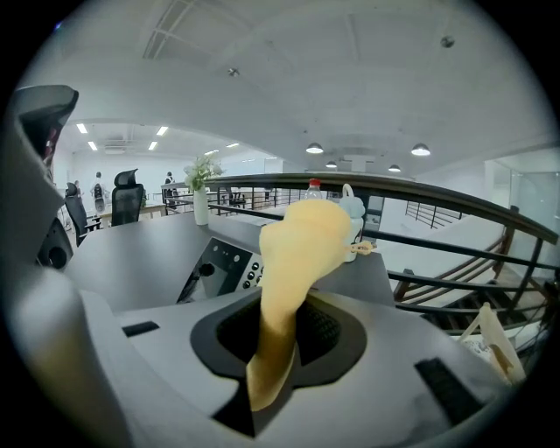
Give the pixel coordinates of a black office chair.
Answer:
(128,197)

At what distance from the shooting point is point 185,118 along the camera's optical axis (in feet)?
5.903

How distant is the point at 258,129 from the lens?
3084mm

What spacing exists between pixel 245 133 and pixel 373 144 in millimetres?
4339

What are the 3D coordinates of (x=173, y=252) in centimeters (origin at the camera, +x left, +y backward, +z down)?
(34.2, -34.4, 9.5)

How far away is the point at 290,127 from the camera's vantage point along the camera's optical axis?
381.0 centimetres

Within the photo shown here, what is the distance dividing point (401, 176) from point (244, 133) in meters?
5.793

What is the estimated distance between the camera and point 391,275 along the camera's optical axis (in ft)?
1.533

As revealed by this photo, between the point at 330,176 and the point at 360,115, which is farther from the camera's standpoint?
the point at 360,115

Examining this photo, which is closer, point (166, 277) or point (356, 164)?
point (166, 277)

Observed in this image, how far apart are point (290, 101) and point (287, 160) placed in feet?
7.014

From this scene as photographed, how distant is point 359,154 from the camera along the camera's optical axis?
178.92 inches

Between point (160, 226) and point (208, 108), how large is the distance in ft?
9.436

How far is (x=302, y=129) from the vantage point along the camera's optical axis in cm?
388.3

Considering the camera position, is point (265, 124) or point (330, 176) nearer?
point (330, 176)

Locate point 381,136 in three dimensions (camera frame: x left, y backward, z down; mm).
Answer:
(-3200, -3241, -2752)

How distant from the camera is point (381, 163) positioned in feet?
14.197

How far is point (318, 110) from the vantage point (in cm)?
286.2
